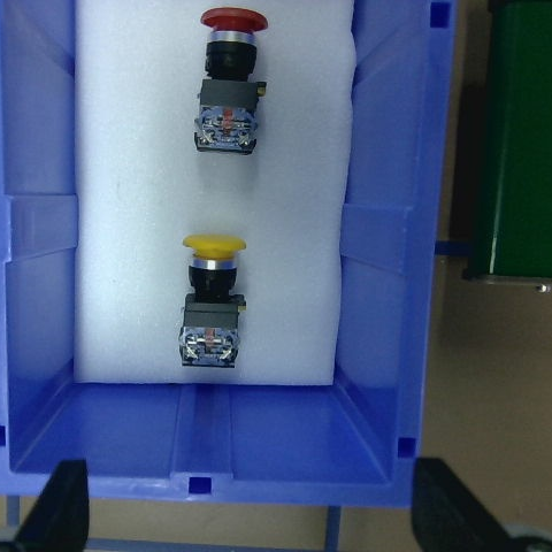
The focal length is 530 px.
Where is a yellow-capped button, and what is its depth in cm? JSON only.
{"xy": [212, 246], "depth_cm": 31.1}
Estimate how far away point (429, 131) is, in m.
0.228
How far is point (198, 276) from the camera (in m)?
0.317
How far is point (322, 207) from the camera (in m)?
0.339
